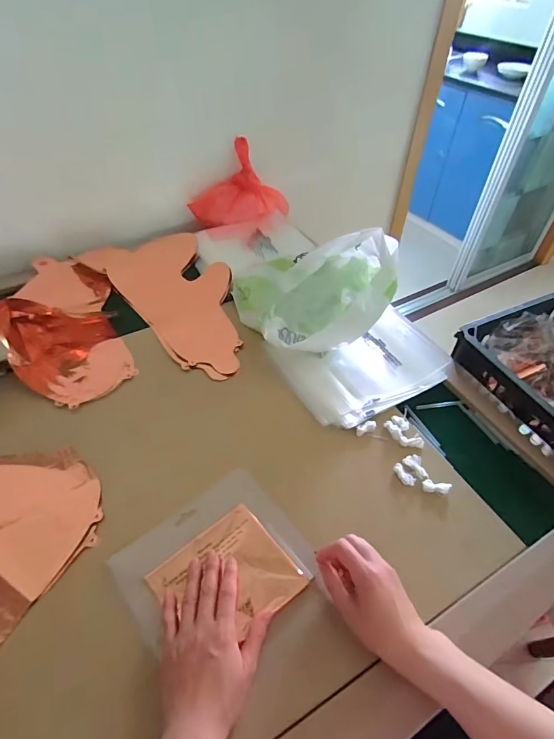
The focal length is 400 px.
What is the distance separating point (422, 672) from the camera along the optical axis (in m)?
0.369

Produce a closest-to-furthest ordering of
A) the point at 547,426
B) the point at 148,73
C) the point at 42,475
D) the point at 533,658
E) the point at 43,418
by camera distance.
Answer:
the point at 42,475 < the point at 547,426 < the point at 43,418 < the point at 148,73 < the point at 533,658

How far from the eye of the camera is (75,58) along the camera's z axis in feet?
2.326

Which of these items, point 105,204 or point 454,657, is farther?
point 105,204

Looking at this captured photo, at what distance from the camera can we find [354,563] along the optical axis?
406 millimetres

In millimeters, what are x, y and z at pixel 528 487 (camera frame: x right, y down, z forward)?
(340, 159, 544)

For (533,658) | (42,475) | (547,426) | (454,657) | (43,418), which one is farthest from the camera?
(533,658)

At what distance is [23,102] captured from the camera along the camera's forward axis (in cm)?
70.8

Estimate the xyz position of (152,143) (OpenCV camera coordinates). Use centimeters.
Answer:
(-25.7, -46.5, 83.0)

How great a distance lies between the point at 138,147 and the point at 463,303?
6.180 feet

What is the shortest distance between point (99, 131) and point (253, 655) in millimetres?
882

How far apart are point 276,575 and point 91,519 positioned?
9.23 inches

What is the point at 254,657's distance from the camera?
39.0cm

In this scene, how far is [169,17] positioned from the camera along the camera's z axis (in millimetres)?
750

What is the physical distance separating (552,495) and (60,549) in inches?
24.53

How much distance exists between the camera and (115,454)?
751 mm

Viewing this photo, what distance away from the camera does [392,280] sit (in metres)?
0.672

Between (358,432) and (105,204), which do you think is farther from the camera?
(105,204)

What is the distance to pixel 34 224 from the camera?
789mm

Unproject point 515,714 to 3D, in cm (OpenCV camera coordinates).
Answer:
(20.2, 29.3, 34.2)

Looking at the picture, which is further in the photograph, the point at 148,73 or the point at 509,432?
the point at 148,73

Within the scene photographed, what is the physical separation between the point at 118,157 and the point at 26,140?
156 mm

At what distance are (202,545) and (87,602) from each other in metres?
0.128
